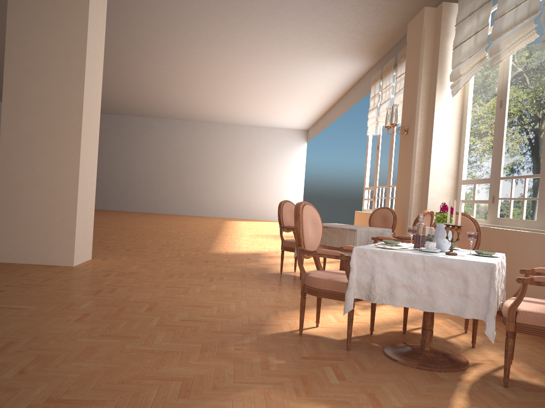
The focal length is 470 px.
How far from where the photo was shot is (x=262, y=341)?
10.1ft

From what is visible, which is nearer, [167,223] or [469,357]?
[469,357]

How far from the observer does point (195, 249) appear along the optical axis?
26.0 feet

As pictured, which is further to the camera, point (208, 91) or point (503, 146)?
point (208, 91)

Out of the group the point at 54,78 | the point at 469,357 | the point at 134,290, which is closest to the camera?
the point at 469,357

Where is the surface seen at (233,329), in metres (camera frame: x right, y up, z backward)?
(-0.27, -0.84, -3.30)

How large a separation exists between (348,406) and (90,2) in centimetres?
518

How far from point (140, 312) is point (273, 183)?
55.0 ft

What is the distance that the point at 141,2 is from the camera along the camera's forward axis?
7.72 meters

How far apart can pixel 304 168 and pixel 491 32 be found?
51.0 ft

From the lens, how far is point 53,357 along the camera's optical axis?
99.8 inches

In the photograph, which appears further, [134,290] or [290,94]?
[290,94]

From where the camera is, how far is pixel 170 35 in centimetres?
927

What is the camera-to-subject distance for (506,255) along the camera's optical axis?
171 inches

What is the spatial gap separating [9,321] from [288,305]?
7.05ft

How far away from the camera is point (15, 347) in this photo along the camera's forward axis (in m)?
2.65

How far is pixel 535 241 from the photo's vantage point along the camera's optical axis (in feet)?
12.9

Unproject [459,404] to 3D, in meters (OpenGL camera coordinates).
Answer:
(0.90, -0.94, -2.28)

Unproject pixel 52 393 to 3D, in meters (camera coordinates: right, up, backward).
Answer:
(-0.97, -0.82, -2.09)

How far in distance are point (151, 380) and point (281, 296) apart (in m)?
2.33

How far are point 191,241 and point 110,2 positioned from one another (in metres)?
4.40

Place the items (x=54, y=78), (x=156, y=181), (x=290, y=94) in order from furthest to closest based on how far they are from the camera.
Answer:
(x=156, y=181), (x=290, y=94), (x=54, y=78)

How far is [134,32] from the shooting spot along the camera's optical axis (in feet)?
30.2
